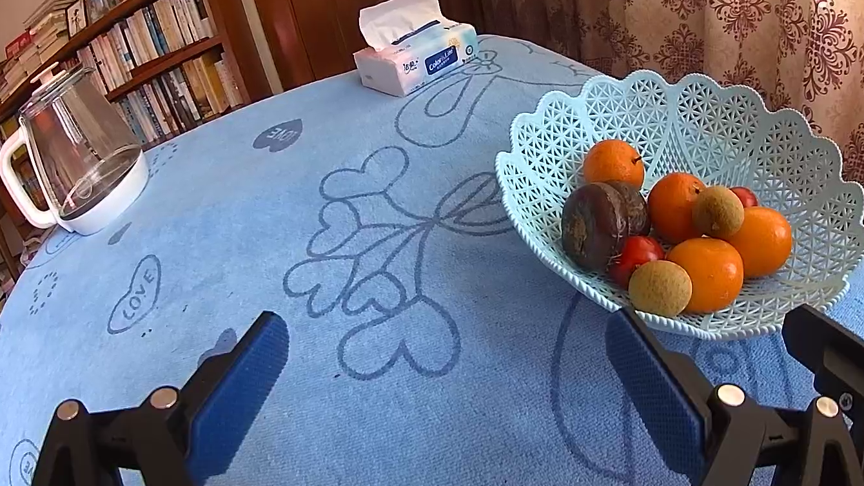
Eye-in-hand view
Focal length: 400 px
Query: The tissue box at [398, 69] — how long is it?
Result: 0.150 metres
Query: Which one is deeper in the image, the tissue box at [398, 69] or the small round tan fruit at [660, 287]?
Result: the tissue box
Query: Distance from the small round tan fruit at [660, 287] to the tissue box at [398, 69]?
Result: 0.347 metres
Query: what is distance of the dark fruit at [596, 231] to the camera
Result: 0.168 metres
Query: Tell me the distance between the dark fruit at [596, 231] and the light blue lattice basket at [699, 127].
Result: 0.155 metres
